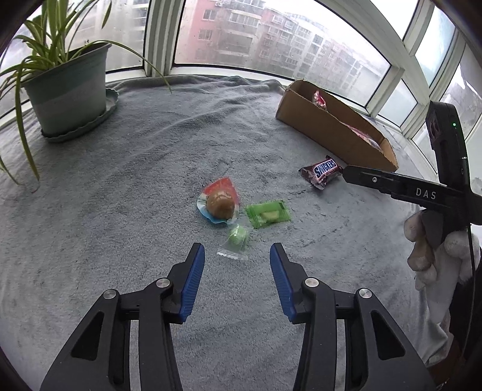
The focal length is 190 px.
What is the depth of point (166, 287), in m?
0.072
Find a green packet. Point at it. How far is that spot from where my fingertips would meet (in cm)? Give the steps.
Where the fingertips would meet: pixel (237, 248), depth ≈ 13.1 cm
Green packet: pixel (267, 213), depth ≈ 18.1 cm
Forward = object depth - fingertip depth = 18.1 - 13.1 = 5.0 cm
Right of the fingertips ≈ 2.9 cm
Down from the fingertips ≈ -2.1 cm
Distance = √(forward² + right² + down²) = √(5.0² + 2.9² + (-2.1)²) = 6.1 cm
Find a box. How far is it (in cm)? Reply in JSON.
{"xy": [323, 127], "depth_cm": 27.0}
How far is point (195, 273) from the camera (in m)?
0.091
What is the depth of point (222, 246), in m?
0.146
